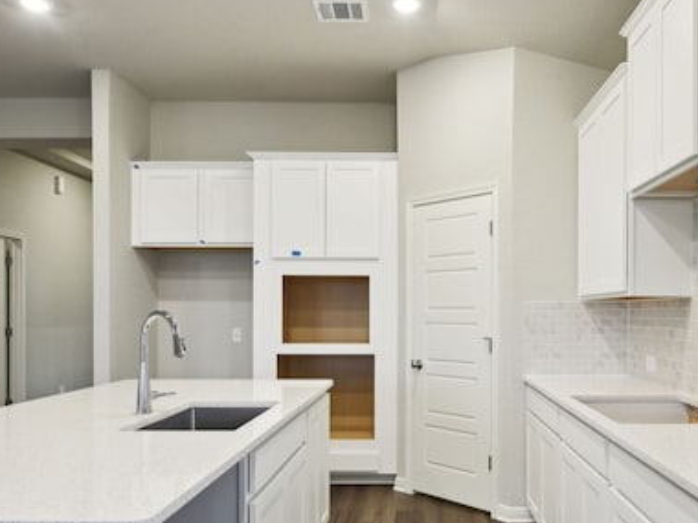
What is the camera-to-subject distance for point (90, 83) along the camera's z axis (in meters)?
4.93

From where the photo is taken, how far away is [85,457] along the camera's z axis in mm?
1692

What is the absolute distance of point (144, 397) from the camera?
96.2 inches

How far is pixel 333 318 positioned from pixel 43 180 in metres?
4.30

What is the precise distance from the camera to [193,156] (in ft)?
17.1

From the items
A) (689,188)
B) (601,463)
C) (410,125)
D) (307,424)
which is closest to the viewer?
(601,463)

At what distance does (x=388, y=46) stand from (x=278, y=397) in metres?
2.40

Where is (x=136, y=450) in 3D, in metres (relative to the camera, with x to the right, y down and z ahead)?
(-0.60, 0.55, 1.75)

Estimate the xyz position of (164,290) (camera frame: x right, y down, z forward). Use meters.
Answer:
(-1.50, 0.27, 5.17)

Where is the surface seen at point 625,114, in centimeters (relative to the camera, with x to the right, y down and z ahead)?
(128, -68, 259)

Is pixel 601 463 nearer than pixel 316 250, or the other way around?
pixel 601 463

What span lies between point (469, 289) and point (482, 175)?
74 cm

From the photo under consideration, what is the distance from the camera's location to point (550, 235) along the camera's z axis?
11.7ft

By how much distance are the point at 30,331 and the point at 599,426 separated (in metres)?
6.44

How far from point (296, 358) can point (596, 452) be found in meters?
2.95

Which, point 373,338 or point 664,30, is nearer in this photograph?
point 664,30

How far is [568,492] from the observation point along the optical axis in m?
2.37

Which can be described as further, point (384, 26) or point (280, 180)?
point (280, 180)

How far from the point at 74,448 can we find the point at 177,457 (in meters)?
0.37

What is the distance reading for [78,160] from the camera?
282 inches

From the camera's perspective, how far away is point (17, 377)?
260 inches

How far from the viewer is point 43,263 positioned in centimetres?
703

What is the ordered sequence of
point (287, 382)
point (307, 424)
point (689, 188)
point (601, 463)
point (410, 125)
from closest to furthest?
point (601, 463), point (689, 188), point (307, 424), point (287, 382), point (410, 125)
